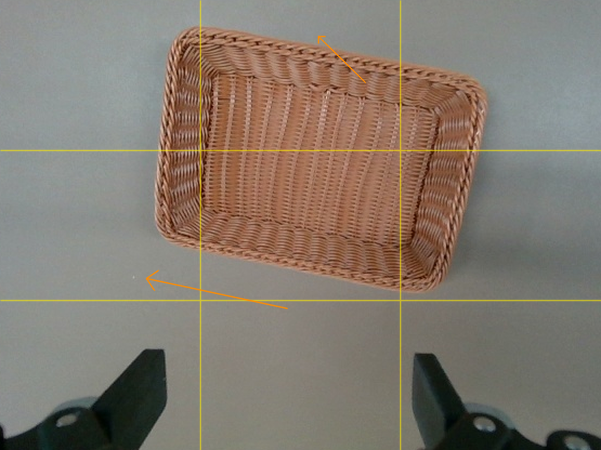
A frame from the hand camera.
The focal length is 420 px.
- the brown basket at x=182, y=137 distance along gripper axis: 33.3 centimetres
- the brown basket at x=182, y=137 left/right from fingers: 14.5 centimetres to the left
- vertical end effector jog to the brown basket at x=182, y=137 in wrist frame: 12.6 centimetres up
